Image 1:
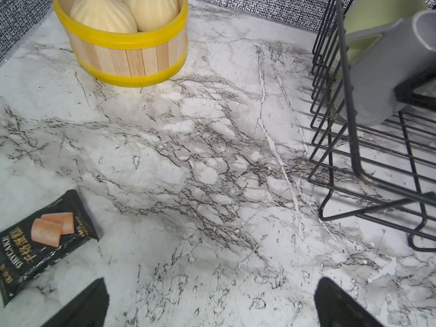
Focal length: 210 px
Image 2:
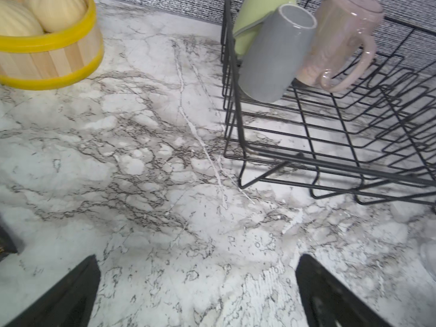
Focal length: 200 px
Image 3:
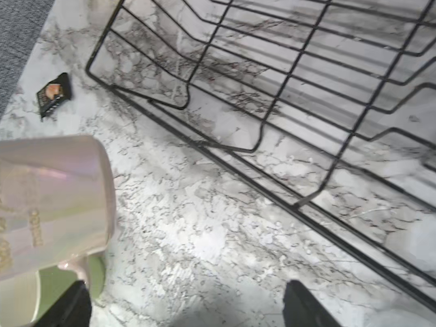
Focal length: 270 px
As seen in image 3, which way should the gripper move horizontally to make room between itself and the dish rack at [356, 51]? Left.
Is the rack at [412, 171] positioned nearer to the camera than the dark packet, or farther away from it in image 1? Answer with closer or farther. Farther.
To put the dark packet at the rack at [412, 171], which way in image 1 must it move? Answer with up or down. Up.
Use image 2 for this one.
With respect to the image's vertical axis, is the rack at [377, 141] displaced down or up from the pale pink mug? Down.
